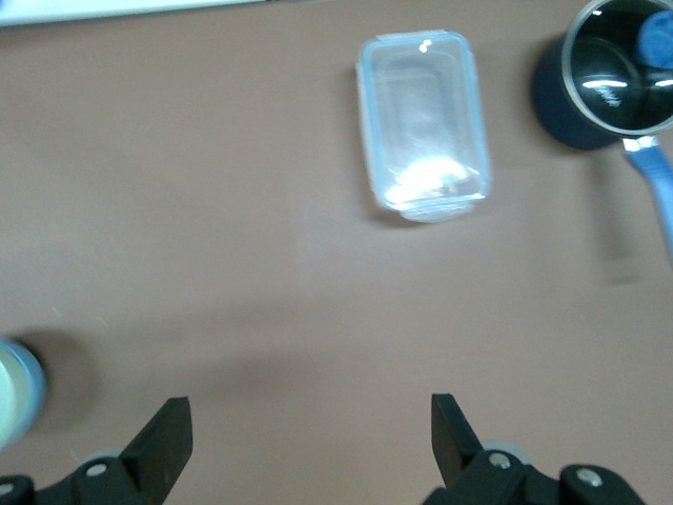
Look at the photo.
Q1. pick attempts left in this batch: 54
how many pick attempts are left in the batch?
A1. 54 pick attempts

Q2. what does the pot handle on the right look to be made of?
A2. blue plastic, probably

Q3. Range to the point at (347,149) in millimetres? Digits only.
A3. 529

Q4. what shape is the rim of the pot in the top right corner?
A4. round

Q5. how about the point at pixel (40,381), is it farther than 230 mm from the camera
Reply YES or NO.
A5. YES

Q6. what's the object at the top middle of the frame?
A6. It's a clear rectangular container with a bluish tint.

